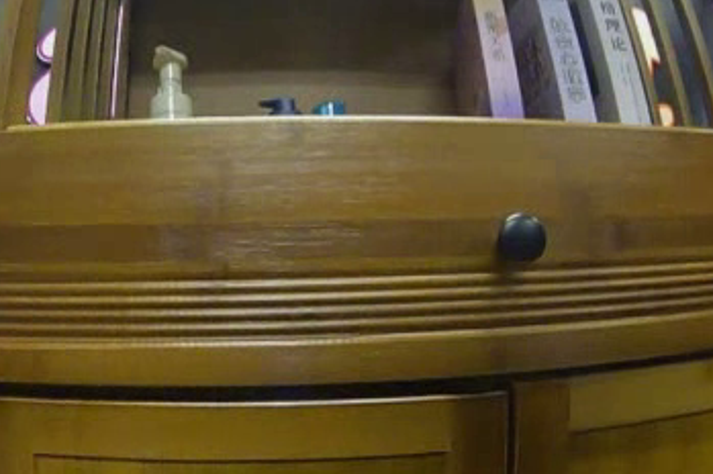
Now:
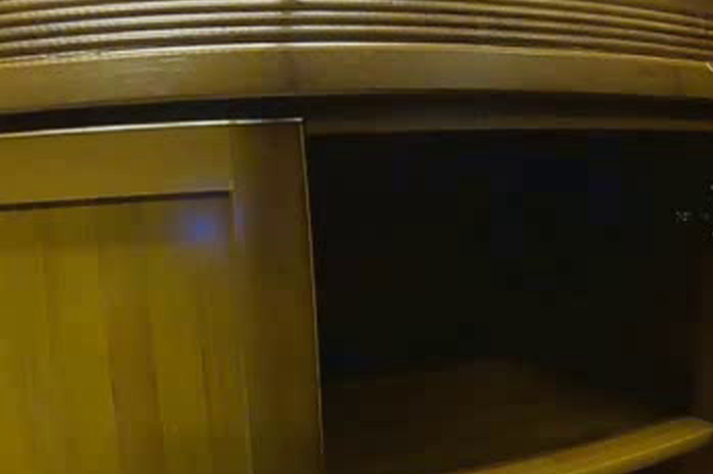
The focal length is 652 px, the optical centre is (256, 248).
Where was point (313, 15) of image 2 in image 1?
[518, 302]
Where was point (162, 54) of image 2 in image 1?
[399, 338]
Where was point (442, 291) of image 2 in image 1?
hidden
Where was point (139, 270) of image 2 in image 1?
out of view
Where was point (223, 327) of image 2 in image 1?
out of view
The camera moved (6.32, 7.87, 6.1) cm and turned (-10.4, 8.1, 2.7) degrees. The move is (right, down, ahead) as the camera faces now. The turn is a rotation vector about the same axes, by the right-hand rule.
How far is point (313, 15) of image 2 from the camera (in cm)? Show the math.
In image 1: (518, 302)
Lens distortion: too large to triangulate
Estimated depth: about 26.0 cm
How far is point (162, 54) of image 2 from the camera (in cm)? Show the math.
In image 1: (399, 338)
Lens distortion: too large to triangulate
Estimated depth: about 25.0 cm
